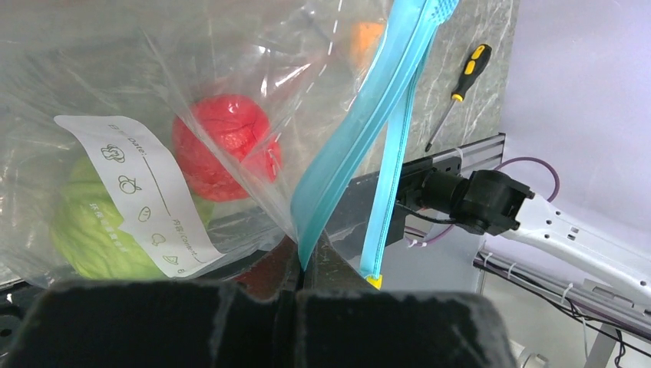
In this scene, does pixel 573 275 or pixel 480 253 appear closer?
pixel 573 275

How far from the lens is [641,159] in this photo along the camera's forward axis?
54.4cm

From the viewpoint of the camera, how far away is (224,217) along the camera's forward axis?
0.321 metres

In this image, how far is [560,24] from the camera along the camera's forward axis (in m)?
0.583

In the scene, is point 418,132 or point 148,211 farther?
point 418,132

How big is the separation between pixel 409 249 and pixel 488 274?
1.170 ft

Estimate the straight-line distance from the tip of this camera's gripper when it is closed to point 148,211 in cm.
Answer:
13.4

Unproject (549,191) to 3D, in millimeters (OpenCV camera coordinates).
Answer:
(455, 10, 664)

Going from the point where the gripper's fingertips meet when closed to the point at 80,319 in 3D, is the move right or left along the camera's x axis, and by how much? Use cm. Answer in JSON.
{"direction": "left", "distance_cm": 1.7}

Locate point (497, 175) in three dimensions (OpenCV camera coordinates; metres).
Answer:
(0.232, -0.014, 0.443)

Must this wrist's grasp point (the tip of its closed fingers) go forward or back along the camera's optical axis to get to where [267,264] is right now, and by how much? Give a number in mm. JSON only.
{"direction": "back", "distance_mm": 58}

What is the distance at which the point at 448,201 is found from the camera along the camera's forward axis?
49.2 centimetres

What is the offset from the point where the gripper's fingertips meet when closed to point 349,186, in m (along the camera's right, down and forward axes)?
(0.039, -0.017, 0.292)

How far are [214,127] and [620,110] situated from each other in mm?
658

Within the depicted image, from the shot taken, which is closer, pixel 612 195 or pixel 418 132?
pixel 418 132

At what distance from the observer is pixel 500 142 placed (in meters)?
0.707

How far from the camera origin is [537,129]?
0.653 m

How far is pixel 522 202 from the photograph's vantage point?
0.431 m

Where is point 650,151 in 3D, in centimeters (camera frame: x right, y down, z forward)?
(53.1, -5.7, 53.4)

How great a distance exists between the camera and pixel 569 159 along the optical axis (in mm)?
623

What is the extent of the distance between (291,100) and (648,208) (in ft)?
2.064

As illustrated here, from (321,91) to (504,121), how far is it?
50.6 cm

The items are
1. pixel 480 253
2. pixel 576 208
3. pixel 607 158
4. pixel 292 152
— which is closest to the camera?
pixel 292 152

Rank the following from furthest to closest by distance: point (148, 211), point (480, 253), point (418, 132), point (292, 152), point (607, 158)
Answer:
point (480, 253) > point (607, 158) > point (418, 132) > point (292, 152) > point (148, 211)

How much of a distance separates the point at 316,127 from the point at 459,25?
309 mm

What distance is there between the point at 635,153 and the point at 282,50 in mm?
610

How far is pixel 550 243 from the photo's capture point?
1.354 feet
